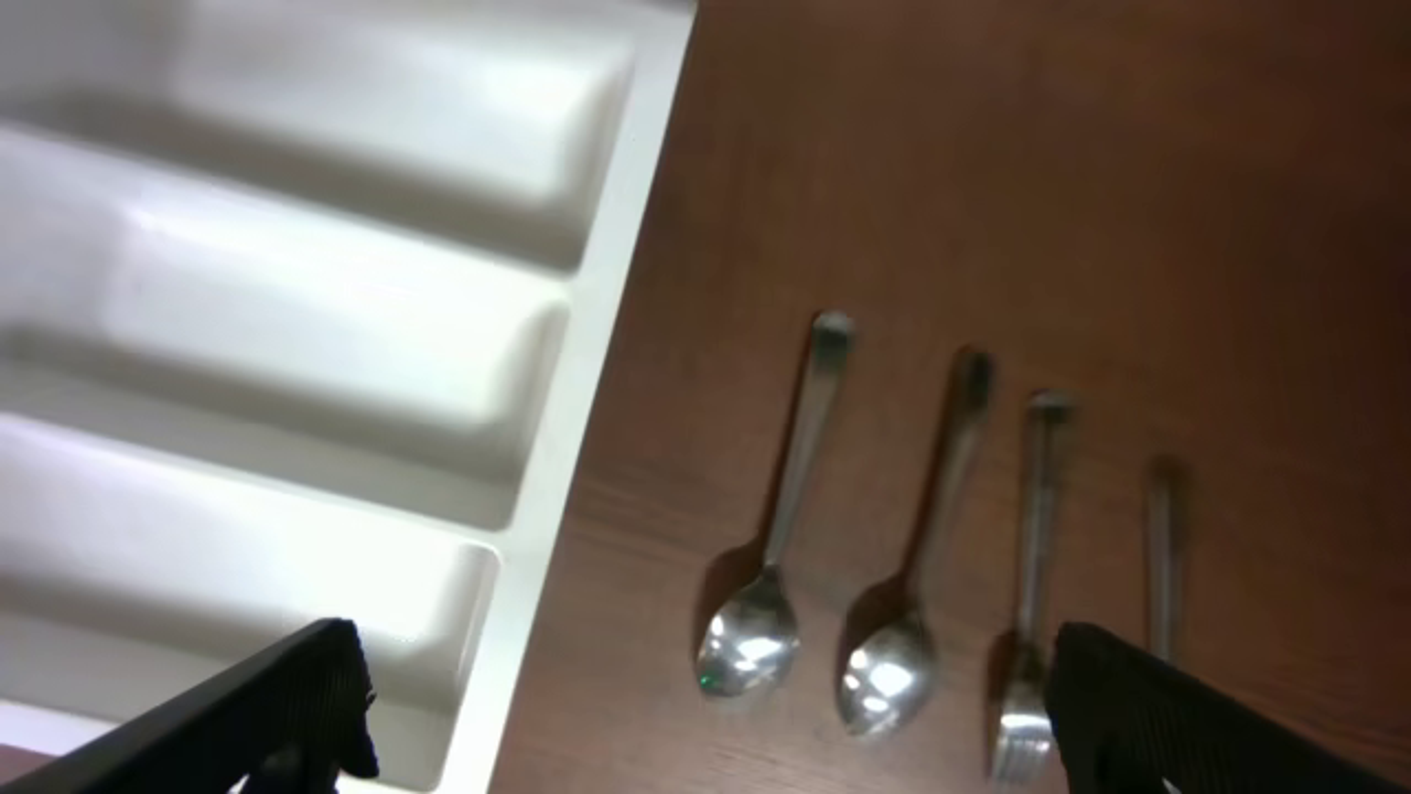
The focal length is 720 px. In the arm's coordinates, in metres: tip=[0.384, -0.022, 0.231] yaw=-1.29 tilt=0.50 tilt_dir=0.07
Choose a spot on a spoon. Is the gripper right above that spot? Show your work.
Spoon: pixel (752, 636)
Where the gripper would land: (641, 500)
Error right in the picture ≈ 0.050 m
Error up in the picture ≈ -0.060 m
Picture right, in the arm's axes = (cos(yaw), sin(yaw)) = (cos(-1.29), sin(-1.29)) = (0.277, -0.961)
Picture up, in the arm's axes = (-sin(yaw), cos(yaw)) = (0.961, 0.277)
Move = error right × picture right + error up × picture up = 0.050 × (0.277, -0.961) + (-0.060) × (0.961, 0.277) = (-0.044, -0.065) m
Goal = tip + move = (0.384, -0.022) + (-0.044, -0.065) = (0.340, -0.087) m
Length of the move = √((-0.044)² + (-0.065)²) = 0.078 m
Lined up (within 0.02 m)? 0.078 ≥ 0.02, so no
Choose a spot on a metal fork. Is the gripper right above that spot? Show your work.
Metal fork: pixel (1026, 731)
Where the gripper would land: (641, 500)
Error right in the picture ≈ 0.181 m
Error up in the picture ≈ -0.107 m
Picture right, in the arm's axes = (cos(yaw), sin(yaw)) = (cos(-1.29), sin(-1.29)) = (0.277, -0.961)
Picture up, in the arm's axes = (-sin(yaw), cos(yaw)) = (0.961, 0.277)
Move = error right × picture right + error up × picture up = 0.181 × (0.277, -0.961) + (-0.107) × (0.961, 0.277) = (-0.053, -0.204) m
Goal = tip + move = (0.384, -0.022) + (-0.053, -0.204) = (0.331, -0.226) m
Length of the move = √((-0.053)² + (-0.204)²) = 0.211 m
Lined up (within 0.02 m)? 0.211 ≥ 0.02, so no
